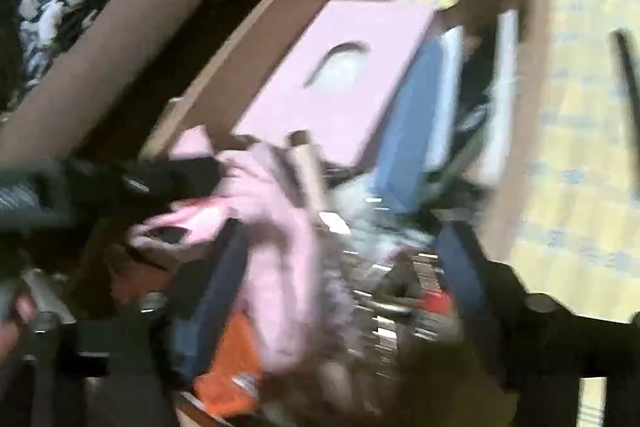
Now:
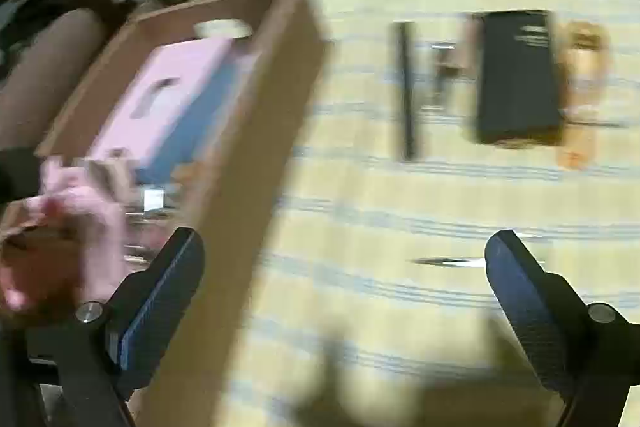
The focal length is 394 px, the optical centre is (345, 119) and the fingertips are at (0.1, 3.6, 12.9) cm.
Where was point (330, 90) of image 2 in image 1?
[553, 98]
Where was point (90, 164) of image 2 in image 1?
[270, 150]
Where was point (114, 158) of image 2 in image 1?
[298, 144]
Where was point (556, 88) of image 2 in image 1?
out of view
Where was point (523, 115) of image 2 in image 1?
out of view
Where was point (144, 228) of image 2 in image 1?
[353, 253]
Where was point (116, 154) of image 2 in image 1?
[298, 138]
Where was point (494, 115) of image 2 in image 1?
out of view
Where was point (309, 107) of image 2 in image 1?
[539, 115]
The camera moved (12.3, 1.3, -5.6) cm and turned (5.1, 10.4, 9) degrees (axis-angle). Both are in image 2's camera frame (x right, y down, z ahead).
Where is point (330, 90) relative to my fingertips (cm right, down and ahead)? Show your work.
Same point in image 1: (553, 98)
Lens distortion: too large to triangulate
Estimated depth ≈ 35.7 cm
Right of the camera = (x - centre x) * depth / focal length = (330 - 345) * 35.7 / 394 = -1.4 cm
Down from the camera = (y - centre y) * depth / focal length = (90 - 119) * 35.7 / 394 = -2.6 cm
Offset = (right, down, depth) - fingertips = (-1.4, -2.6, 35.7) - (0.1, 3.6, 12.9) = (-1.5, -6.2, 22.8) cm
Between the fingers? no
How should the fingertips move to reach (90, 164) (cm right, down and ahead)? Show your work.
Same point in image 1: (270, 150)
Lens distortion: too large to triangulate
Estimated depth ≈ 27.0 cm
Right of the camera ≈ -20.7 cm
Down from the camera ≈ 3.6 cm
Offset = (right, down, depth) - fingertips = (-20.7, 3.6, 27.0) - (0.1, 3.6, 12.9) = (-20.8, 0.0, 14.1) cm
Between the fingers? no
